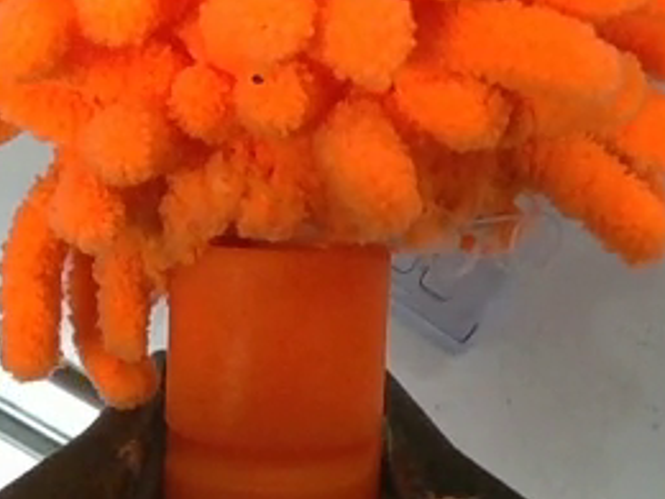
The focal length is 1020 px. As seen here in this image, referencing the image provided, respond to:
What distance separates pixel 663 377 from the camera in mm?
236

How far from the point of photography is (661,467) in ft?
0.777

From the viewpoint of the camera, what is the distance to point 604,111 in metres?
0.100

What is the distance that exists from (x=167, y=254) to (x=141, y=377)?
17 mm

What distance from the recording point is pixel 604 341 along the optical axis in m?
0.237

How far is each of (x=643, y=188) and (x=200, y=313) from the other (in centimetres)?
4.9

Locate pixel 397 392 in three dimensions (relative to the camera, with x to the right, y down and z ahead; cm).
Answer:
(0.9, 2.0, 14.1)

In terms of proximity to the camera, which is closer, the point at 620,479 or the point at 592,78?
the point at 592,78

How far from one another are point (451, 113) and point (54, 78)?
1.51 inches

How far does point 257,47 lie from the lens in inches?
3.57

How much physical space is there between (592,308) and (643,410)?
1.04 inches

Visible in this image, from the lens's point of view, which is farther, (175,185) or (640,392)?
(640,392)

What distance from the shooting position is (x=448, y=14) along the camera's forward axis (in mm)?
97

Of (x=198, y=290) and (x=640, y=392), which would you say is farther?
(x=640, y=392)

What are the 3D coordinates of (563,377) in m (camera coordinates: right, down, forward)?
(0.054, 0.030, 0.238)

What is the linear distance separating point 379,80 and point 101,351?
0.045 m

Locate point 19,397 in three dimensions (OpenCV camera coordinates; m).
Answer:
(-0.078, 0.037, 0.248)

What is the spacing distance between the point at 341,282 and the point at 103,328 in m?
0.026

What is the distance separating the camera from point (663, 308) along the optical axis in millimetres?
236

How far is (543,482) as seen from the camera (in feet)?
0.782

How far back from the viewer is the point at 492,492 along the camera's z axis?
10.0cm
